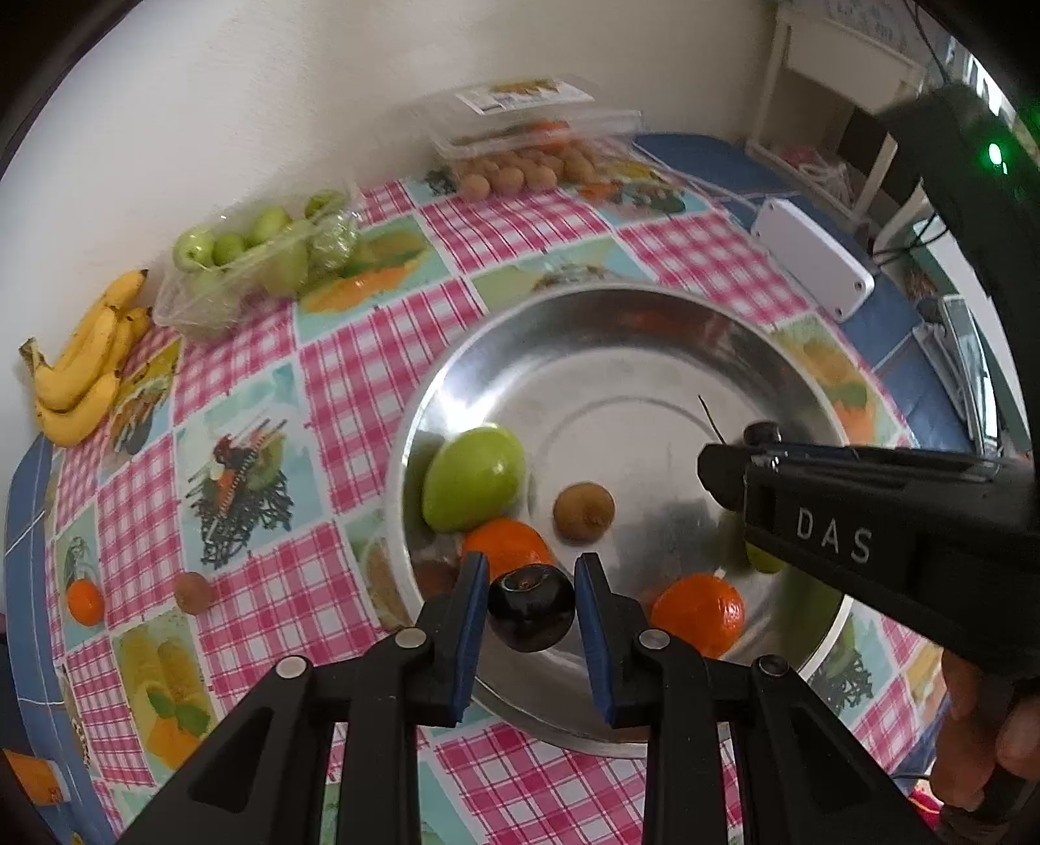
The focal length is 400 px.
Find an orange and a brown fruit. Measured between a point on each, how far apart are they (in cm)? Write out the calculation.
Orange: at (702, 608), depth ≈ 14.1 cm
Brown fruit: at (583, 511), depth ≈ 17.1 cm
Offset across the image ≈ 5.9 cm
Depth offset = 17.1 - 14.1 = 3.0 cm
Total distance = √(offset across the image² + depth offset²) = √(5.9² + 3.0²) = 6.6 cm
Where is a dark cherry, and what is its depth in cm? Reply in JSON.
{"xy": [528, 600], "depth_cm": 11.4}
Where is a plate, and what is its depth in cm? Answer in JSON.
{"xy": [601, 377], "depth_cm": 22.2}
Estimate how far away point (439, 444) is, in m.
0.188
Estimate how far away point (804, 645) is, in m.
0.137
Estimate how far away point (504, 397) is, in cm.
21.4
